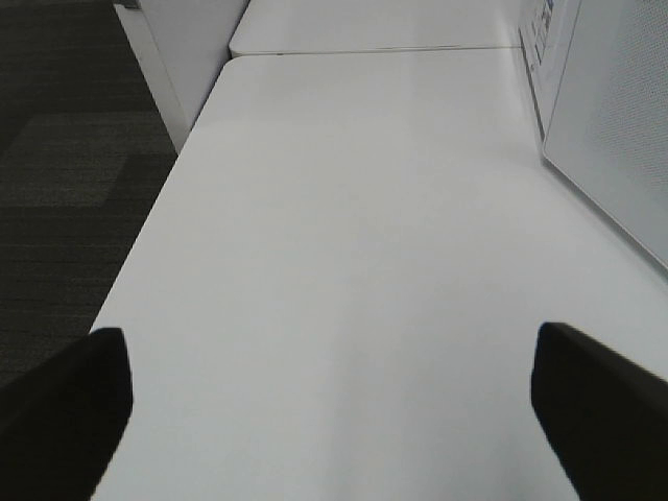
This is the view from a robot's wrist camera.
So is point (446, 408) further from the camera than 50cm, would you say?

no

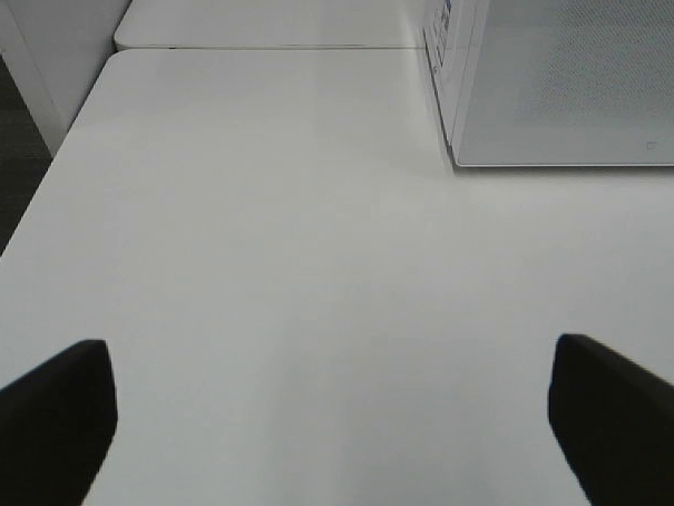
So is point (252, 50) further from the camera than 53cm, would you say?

yes

